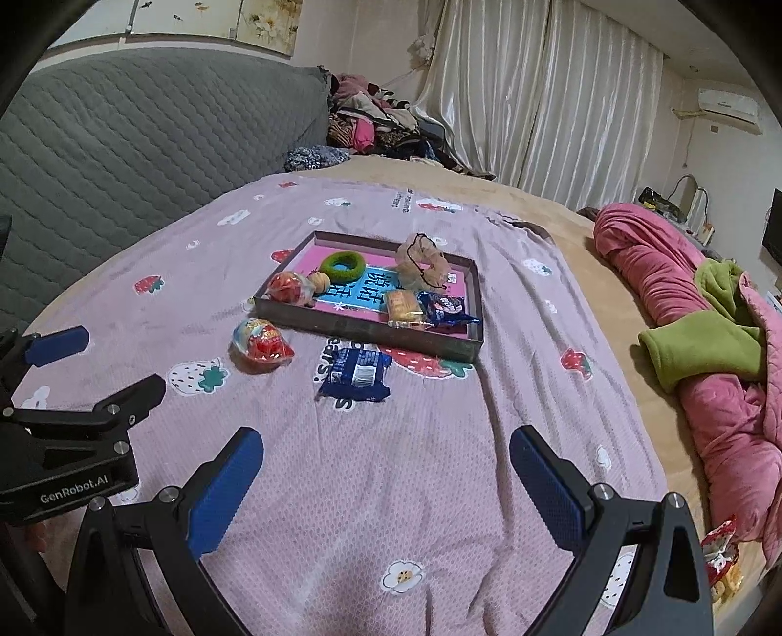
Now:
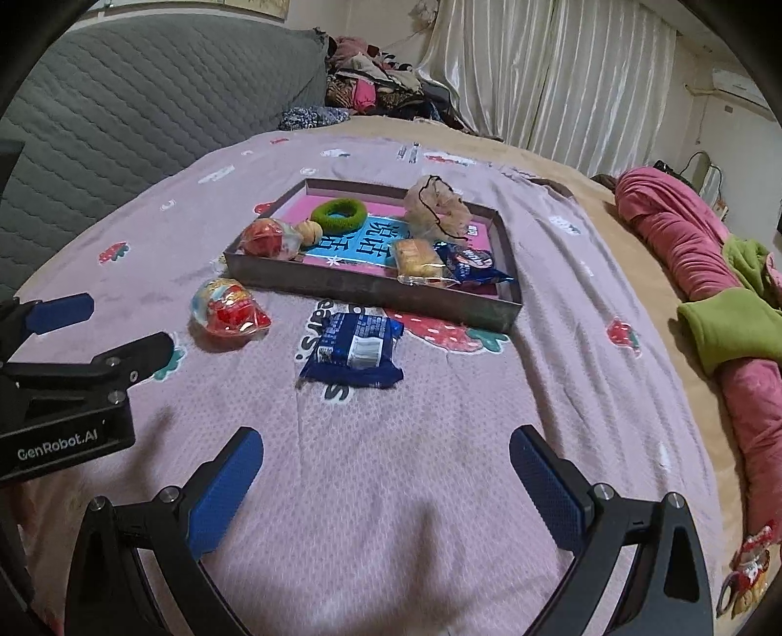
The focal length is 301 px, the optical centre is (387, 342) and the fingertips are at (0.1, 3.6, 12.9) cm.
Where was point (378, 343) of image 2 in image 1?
[373, 370]
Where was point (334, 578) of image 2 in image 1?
[341, 522]
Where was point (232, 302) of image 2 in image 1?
[267, 337]
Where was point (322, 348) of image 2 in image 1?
[334, 373]
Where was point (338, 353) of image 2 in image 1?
[345, 376]
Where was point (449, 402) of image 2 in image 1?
[423, 411]
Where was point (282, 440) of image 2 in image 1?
[307, 434]
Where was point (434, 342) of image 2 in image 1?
[414, 370]
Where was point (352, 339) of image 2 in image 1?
[354, 367]
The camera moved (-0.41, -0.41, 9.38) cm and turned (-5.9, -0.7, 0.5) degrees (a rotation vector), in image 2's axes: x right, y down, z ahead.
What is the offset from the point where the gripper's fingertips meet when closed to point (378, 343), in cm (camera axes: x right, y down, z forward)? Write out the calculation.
Same point in image 1: (373, 370)
Lens distortion: small
Without the rotation = (373, 370) rotated by (5.9, 0.7, -0.5) degrees = (377, 339)
Shift in y = 339 − 343 = -4 px, too small to triangulate
Depth ≈ 21.0 cm
Right of the camera = (x − centre x) × depth / focal length = (378 − 387) × 21.0 / 301 = -0.6 cm
Down from the camera = (y − centre y) × depth / focal length = (343 − 342) × 21.0 / 301 = 0.1 cm
From the fingertips = (right, down, depth) − fingertips = (-0.6, 0.1, 21.0) − (0.1, 3.6, 12.9) = (-0.7, -3.5, 8.1) cm
Would closing now pinch that exact spot? no
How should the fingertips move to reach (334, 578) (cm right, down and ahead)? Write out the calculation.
Same point in image 1: (341, 522)
Lens distortion: too large to triangulate
Depth ≈ 11.8 cm
Right of the camera ≈ -2.8 cm
Down from the camera ≈ 12.2 cm
From the fingertips = (right, down, depth) − fingertips = (-2.8, 12.2, 11.8) − (0.1, 3.6, 12.9) = (-2.9, 8.6, -1.1) cm
Would closing now pinch that exact spot? no
